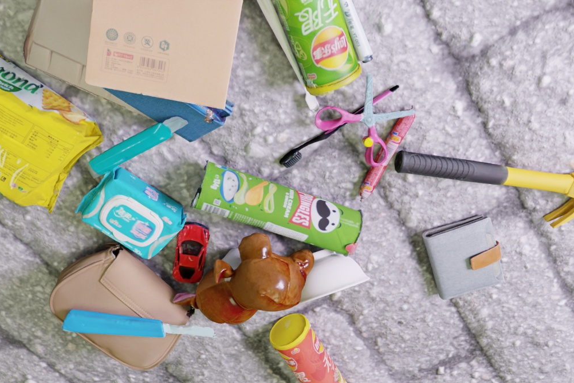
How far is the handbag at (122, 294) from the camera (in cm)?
81.1
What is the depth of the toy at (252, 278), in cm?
76.4
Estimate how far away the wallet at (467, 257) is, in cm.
80.8
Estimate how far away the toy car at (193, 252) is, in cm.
80.0
